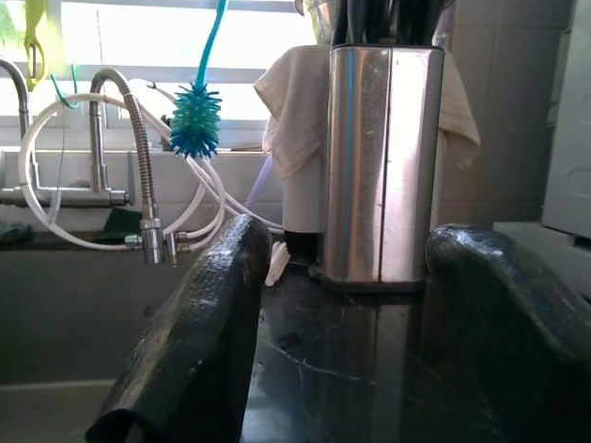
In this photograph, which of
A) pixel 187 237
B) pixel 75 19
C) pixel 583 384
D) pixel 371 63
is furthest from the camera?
pixel 75 19

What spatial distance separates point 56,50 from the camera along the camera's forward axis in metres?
0.52

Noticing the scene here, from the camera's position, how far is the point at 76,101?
507mm

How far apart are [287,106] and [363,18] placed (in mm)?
131

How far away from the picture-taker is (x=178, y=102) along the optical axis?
42.7 cm

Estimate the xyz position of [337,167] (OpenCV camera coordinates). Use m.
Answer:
(0.040, -0.051, 0.357)

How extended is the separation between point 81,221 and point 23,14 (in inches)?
11.78

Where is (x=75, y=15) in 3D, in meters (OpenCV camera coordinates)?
(-0.320, -0.300, 0.538)

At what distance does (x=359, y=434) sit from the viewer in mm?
193

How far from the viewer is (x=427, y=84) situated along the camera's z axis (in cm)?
33.3

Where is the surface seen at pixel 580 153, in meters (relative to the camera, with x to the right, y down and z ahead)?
(0.324, -0.078, 0.422)

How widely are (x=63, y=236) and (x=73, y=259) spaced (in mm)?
40

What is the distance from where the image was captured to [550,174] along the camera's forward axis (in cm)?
46.3

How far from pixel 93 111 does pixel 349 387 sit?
487 millimetres

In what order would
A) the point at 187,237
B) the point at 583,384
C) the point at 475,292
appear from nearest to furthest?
the point at 583,384 → the point at 475,292 → the point at 187,237

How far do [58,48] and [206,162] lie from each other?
0.29 meters

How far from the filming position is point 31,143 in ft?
1.67

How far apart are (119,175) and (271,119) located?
0.770 feet

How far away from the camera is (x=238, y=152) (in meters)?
0.57

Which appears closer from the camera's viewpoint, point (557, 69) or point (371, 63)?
point (371, 63)

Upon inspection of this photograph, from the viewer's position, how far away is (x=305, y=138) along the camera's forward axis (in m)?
0.44

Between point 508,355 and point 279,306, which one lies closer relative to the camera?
point 508,355

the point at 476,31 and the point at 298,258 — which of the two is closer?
the point at 298,258
